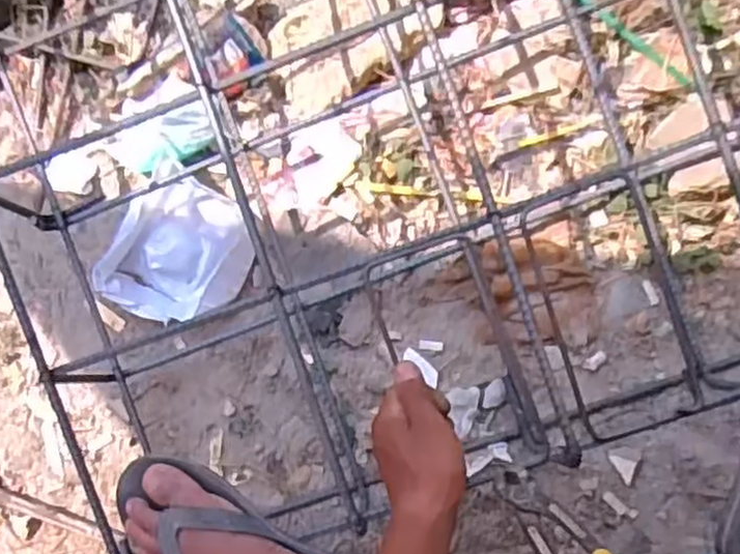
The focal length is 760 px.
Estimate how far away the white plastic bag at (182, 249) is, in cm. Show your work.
Edge pixels: (217, 192), (143, 319)
Actual size ≈ 16.5 cm
Size in the image = sqrt((217 - 143)^2 + (319 - 192)^2) = 147 px
Depth = focal length * actual size / size in the image = 760 * 16.5 / 147 = 85.3 cm
